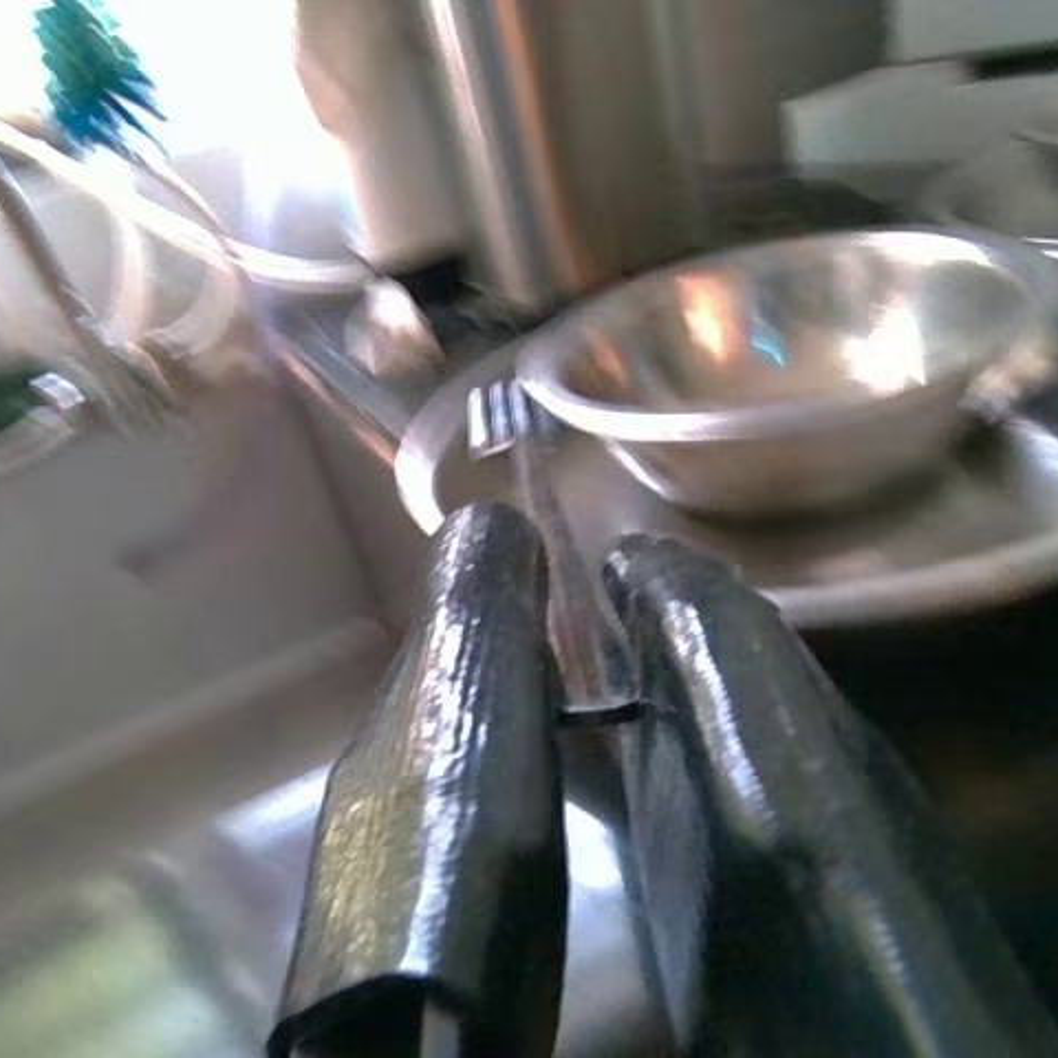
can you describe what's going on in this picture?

a gripper with two dark, shiny fingers is holding a metal fork near some shiny metal dishes by a sink. there's a dish rack or similar clutter with a spoon and something teal and bristly near a bright window on the left. the whole shot is pretty blurry.

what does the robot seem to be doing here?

handling dishes at the sink

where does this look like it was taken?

it looks like a kitchen, right around the sink.

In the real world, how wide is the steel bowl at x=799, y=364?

It's about 10.0 centimetres across.

